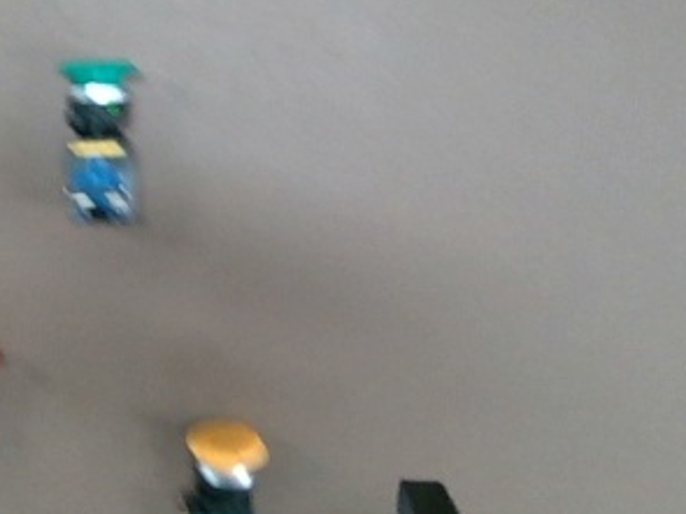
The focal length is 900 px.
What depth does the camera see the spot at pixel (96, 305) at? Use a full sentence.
Measured from the camera, the spot at pixel (96, 305) is 46.4 centimeters away.
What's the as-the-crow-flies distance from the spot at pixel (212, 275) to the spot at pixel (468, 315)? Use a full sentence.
The direct distance between the spot at pixel (212, 275) and the spot at pixel (468, 315) works out to 13.6 centimeters.
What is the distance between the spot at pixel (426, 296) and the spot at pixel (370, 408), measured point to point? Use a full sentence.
The direct distance between the spot at pixel (426, 296) and the spot at pixel (370, 408) works out to 6.7 centimeters.
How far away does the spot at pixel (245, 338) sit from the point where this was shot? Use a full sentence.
The spot at pixel (245, 338) sits 47.8 centimeters from the camera.
